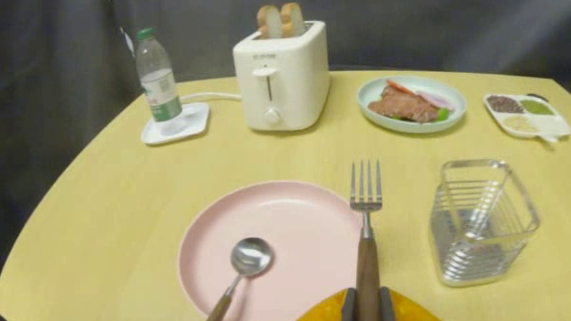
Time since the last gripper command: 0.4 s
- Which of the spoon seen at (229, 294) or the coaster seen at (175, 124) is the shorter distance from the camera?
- The spoon
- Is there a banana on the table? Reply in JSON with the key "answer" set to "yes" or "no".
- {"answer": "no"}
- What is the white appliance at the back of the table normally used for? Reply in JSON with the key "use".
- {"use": "toasting bread"}
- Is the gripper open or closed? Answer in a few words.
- Closed on the fork's handle
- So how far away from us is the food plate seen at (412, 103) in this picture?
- 48.9 cm
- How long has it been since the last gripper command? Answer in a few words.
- 0.4 s
